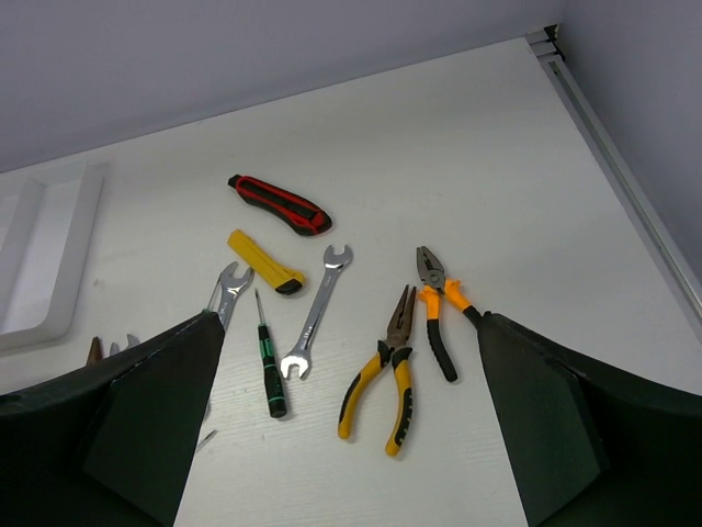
* **finger-to-red utility knife at (x=308, y=220) gap:** 0.357 meters
* **L/R of the largest wrench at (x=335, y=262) w.r.t. gripper:** left
* **the yellow utility knife at (x=286, y=280) camera range:** 0.465 meters
* **the green-and-black screwdriver fingertip range:** 0.292 meters
* **approach-axis distance from fingertips to the largest wrench:** 0.230 meters
